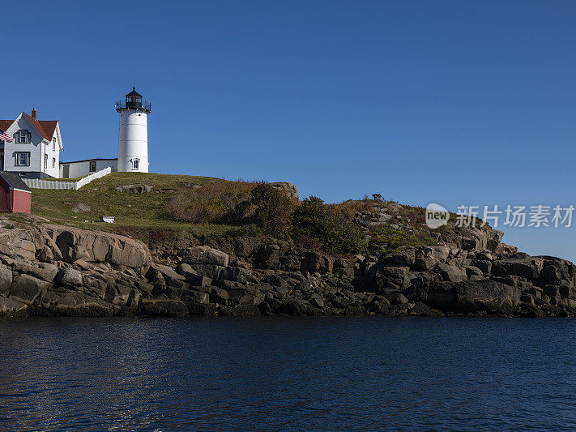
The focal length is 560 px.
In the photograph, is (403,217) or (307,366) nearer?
(307,366)

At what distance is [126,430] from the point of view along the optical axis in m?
17.6

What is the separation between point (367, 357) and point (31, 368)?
54.3 ft

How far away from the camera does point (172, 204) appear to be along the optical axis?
66.0 m

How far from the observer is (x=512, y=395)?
2373cm

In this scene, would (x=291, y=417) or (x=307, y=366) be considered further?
(x=307, y=366)

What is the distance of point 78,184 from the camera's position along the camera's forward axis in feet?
249

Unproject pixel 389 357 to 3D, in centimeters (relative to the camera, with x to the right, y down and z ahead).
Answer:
(546, 760, 3029)

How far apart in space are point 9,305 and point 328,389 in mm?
26399

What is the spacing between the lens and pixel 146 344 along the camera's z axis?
103 ft

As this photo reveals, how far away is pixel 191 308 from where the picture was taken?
144 ft

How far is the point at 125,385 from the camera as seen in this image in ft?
75.1

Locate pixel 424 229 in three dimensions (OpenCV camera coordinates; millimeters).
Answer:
(16504, 1666, 67832)

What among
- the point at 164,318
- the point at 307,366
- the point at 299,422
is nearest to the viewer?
the point at 299,422

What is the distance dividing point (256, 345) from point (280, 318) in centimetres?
1149

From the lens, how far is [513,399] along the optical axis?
23099 millimetres

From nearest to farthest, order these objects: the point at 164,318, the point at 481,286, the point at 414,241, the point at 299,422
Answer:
1. the point at 299,422
2. the point at 164,318
3. the point at 481,286
4. the point at 414,241

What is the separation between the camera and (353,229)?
58.2m

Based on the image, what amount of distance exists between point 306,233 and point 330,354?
92.6 ft

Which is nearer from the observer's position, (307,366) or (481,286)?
(307,366)

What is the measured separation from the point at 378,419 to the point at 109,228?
36632mm

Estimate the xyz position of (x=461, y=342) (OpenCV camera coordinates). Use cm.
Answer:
(1090, 795, 3542)

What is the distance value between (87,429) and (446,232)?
5624 cm
